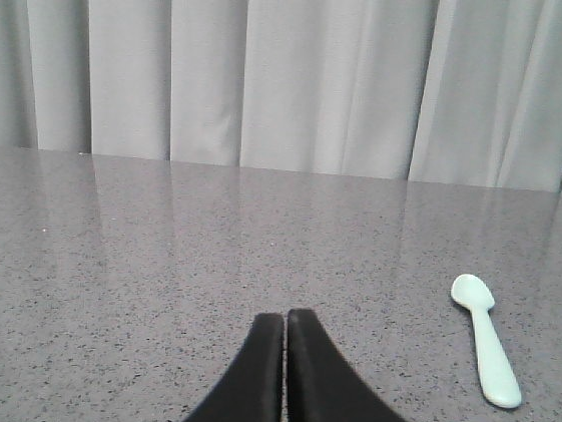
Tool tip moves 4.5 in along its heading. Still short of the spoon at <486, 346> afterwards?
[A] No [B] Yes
B
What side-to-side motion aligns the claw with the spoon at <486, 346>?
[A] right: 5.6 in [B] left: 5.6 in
A
